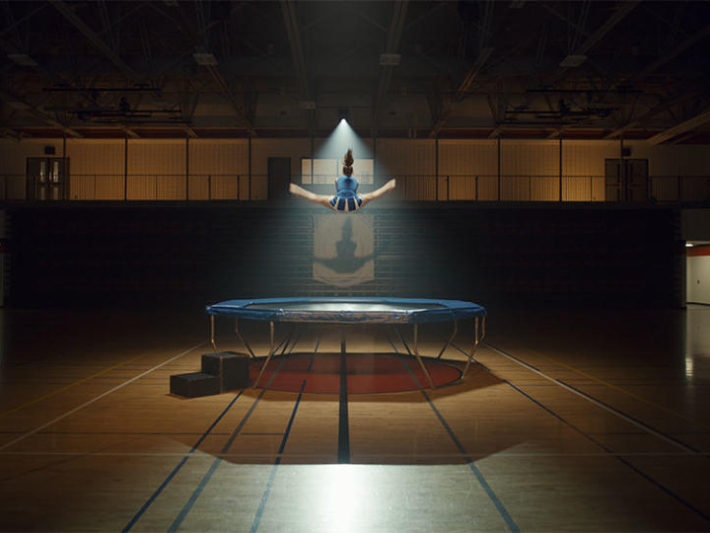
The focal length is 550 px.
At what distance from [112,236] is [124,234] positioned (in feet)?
1.20

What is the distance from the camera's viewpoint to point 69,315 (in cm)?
1449

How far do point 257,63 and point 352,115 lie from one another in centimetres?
557

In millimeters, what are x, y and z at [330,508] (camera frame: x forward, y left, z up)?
(2655, 119, -1176)

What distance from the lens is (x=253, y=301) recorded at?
7099mm

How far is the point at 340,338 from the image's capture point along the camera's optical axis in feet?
32.8

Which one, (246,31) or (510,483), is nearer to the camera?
(510,483)

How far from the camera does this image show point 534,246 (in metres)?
16.7

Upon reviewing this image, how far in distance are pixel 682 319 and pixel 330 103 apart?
1179cm

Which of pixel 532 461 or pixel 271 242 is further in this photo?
pixel 271 242

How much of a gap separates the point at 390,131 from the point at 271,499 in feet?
55.4

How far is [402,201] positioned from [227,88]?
5941 mm

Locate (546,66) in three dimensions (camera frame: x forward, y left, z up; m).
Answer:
(12.33, -4.29, 4.48)

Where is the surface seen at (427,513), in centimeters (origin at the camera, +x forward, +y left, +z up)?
(261, -34, -118)

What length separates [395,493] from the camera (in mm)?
2846

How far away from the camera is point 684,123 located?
14.7 metres

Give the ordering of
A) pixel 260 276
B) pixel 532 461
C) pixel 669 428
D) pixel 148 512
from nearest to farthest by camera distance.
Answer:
pixel 148 512
pixel 532 461
pixel 669 428
pixel 260 276

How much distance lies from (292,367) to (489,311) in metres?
10.9

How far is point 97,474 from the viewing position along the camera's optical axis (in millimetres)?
3065

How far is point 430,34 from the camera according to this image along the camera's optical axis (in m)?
13.3

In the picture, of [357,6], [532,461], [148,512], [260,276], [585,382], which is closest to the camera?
[148,512]

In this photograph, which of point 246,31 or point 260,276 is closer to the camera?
point 246,31

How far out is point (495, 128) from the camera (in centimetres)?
1675
